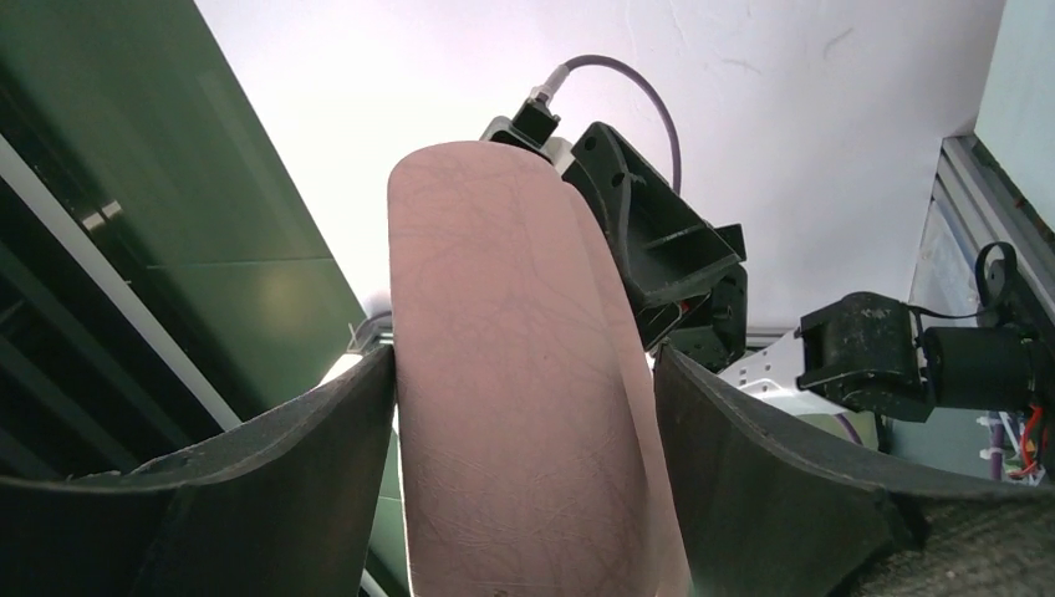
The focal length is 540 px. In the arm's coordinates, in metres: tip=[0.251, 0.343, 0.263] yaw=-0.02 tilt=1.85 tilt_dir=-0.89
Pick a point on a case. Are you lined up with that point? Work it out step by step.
Case: at (510, 411)
Where the gripper would land if it went straight down: (592, 364)
Offset right in the picture ≈ -0.020 m
Offset up in the picture ≈ 0.009 m, ignoring height (the point only appears below the landing spot because of the viewpoint)
Picture right, in the arm's axes = (cos(yaw), sin(yaw)) = (cos(-0.02), sin(-0.02)) = (1.000, -0.020)
Picture up, in the arm's axes = (-sin(yaw), cos(yaw)) = (0.020, 1.000)
Move = offset right * picture right + offset up * picture up = -0.020 * (1.000, -0.020) + 0.009 * (0.020, 1.000) = (-0.020, 0.009) m
Goal = tip + move = (0.251, 0.343) + (-0.020, 0.009) = (0.231, 0.352) m
Length of the move = sqrt((-0.020)^2 + 0.009^2) = 0.022 m
Lined up (within 0.02 m)? 0.022 >= 0.02, so no
